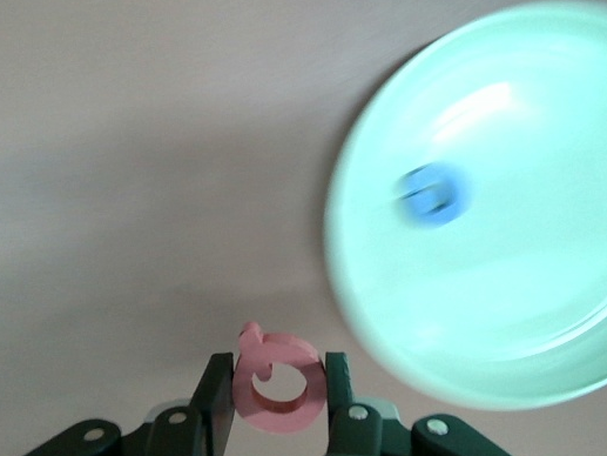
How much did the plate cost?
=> The photo doesn't show the plate's price, so I can't tell.
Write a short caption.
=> A dark gripper works beside a pale green plate on a plain grayish surface.
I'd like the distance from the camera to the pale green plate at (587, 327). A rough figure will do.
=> 24 centimeters
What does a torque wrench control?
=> How tightly a fastener is turned
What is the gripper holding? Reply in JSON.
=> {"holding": "pink ring-shaped piece"}
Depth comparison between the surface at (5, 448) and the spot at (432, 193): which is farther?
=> the surface at (5, 448)
